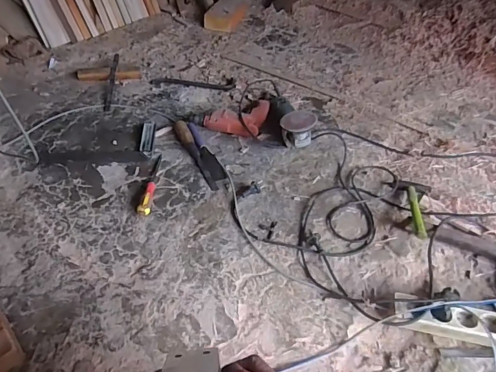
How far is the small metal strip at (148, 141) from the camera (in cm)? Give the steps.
Edge pixels: (149, 121), (144, 155)
True size parallel to the image plane ≈ 10.3 cm
Size in the image = sqrt((149 - 144)^2 + (155 - 121)^2) = 34 px
Focal length ≈ 390 px
Distance from the camera = focal length * true size / size in the image = 390 * 10.3 / 34 = 118.1 cm
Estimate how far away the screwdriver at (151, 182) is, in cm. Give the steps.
Edge pixels: (159, 155), (145, 215)
True size parallel to the image plane ≈ 16.8 cm
Size in the image = sqrt((159 - 145)^2 + (215 - 155)^2) = 62 px
Distance from the camera = focal length * true size / size in the image = 390 * 16.8 / 62 = 105.7 cm
